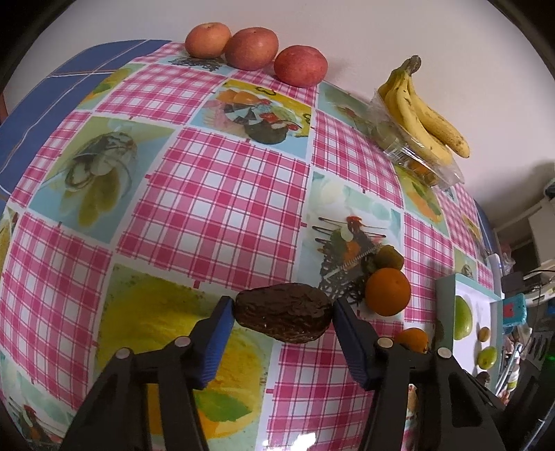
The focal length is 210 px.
does the spot at (281, 111) sit closer to the lens than the spot at (135, 330) does
no
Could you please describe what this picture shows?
A black gripper holds a dark brown, rounded object above a patterned tablecloth, with bananas in a clear container and other fruit around the edges.
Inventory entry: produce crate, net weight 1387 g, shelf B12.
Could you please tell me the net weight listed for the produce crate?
1387 g
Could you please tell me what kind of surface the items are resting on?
They are on a table covered with a checked, fruit-patterned tablecloth.
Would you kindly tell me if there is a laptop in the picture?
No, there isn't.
Who's farther from the camera here, the point at pixel (283, 313) or the table at pixel (222, 194)?
the table
How much farther than the spot at (178, 111) is the spot at (342, 155) from the camera?
~50 mm
